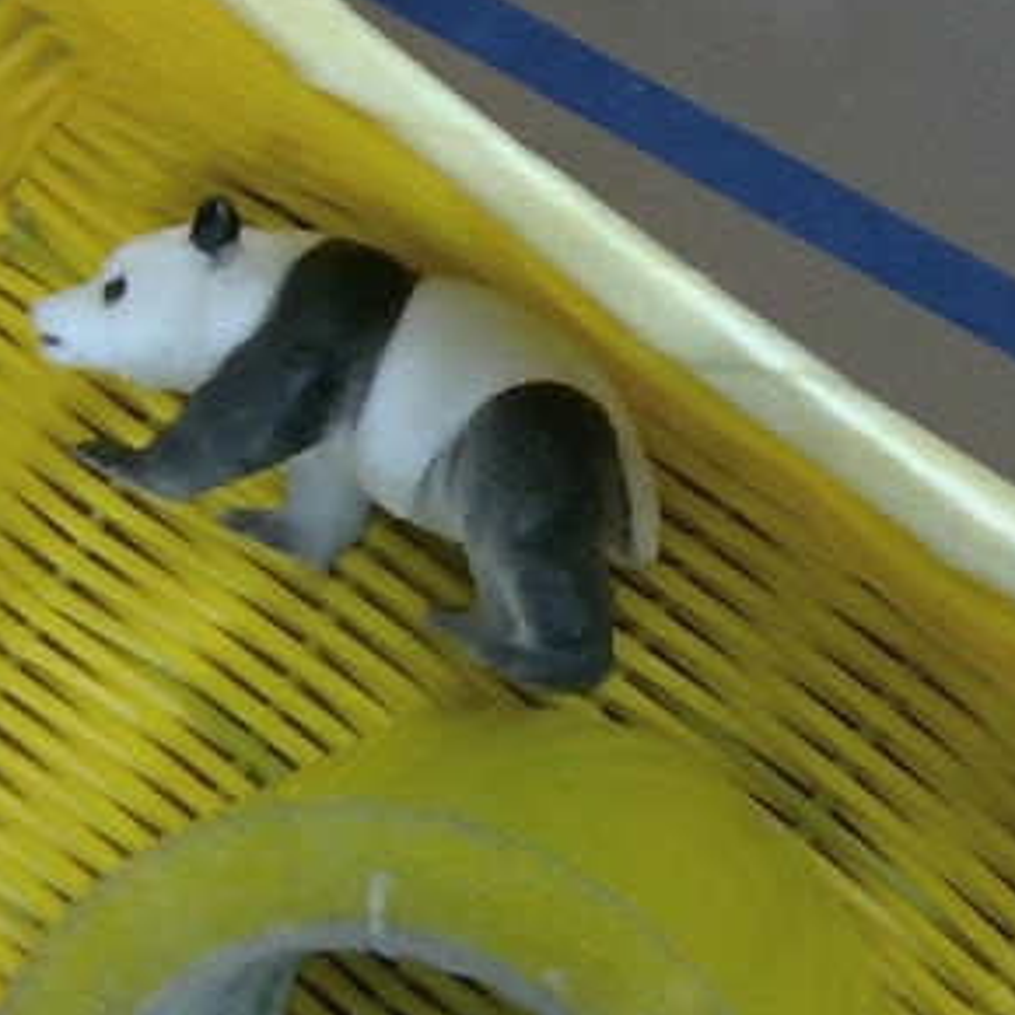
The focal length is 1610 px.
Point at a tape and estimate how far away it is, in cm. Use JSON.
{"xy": [558, 862], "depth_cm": 18.1}
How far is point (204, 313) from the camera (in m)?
0.212
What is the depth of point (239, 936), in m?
0.186
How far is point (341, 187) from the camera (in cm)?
21.8
